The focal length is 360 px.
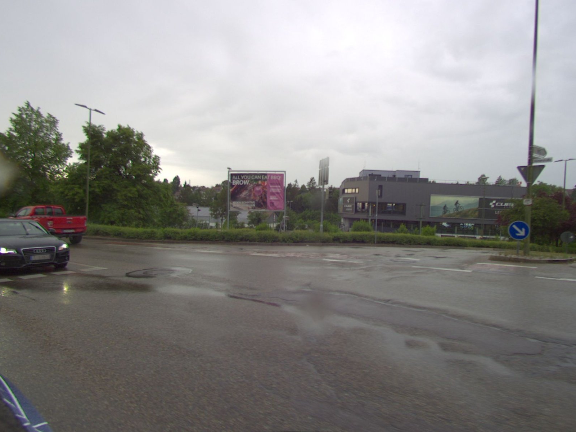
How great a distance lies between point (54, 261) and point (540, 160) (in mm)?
15184

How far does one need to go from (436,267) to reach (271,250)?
797 cm

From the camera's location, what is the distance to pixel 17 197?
26.9 metres

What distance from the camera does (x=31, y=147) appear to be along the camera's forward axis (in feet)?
91.6

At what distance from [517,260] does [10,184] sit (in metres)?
31.4

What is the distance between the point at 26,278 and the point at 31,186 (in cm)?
2455

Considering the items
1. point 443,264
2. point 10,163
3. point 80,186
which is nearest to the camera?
point 443,264

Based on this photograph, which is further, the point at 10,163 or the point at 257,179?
the point at 10,163

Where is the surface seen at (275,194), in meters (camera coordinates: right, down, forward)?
(-0.67, -1.19, 20.04)

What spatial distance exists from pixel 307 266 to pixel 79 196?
1939 centimetres

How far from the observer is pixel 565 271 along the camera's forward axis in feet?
29.5

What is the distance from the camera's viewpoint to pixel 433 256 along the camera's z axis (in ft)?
44.1

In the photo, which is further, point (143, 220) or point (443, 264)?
point (143, 220)

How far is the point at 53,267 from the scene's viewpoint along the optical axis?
10.3 meters

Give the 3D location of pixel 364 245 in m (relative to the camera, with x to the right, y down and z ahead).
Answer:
(4.28, 1.59, 19.82)

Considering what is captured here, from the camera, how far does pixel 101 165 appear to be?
83.7 ft

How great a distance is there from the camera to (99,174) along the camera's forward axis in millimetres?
25557

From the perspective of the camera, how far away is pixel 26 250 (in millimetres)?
9380

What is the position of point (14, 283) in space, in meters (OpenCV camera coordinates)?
(-6.17, 1.49, 8.27)

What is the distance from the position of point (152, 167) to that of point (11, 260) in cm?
1841

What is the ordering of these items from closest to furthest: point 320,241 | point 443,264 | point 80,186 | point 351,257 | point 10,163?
point 443,264, point 351,257, point 320,241, point 80,186, point 10,163

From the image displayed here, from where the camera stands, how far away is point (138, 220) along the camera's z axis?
26.2 meters

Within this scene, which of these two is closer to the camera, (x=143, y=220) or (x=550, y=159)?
(x=550, y=159)
